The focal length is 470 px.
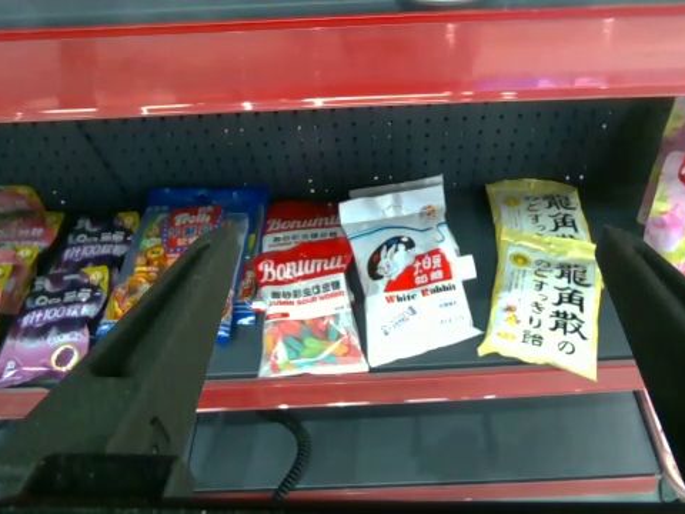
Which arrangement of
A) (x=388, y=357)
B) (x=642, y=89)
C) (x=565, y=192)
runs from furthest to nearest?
(x=565, y=192) → (x=388, y=357) → (x=642, y=89)

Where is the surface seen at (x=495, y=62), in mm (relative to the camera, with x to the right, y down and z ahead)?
(70, -89, 211)

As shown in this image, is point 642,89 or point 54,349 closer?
point 642,89

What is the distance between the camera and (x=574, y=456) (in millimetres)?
821

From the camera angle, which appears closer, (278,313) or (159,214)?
(278,313)

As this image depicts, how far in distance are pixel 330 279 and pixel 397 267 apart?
83mm

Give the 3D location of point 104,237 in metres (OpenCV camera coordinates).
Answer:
(-0.327, -0.026, 0.678)

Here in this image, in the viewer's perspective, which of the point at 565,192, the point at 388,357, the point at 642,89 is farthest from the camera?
the point at 565,192

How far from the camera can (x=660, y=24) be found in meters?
0.203

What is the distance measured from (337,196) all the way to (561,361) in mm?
382

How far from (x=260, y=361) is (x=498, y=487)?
20.78 inches

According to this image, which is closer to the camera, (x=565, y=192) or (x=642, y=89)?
(x=642, y=89)

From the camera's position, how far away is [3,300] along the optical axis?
61.9 cm

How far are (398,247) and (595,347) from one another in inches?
9.97

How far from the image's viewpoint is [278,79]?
21.7 centimetres

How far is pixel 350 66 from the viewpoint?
213mm

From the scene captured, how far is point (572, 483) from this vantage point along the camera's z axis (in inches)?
31.38

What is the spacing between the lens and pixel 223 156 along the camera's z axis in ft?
2.158

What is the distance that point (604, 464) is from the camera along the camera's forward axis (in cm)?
80.8

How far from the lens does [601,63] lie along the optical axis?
21.0 centimetres

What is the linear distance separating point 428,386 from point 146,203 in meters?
0.489

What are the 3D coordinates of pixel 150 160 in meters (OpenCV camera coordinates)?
(-0.261, -0.132, 0.666)

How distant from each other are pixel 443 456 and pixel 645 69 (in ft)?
2.550
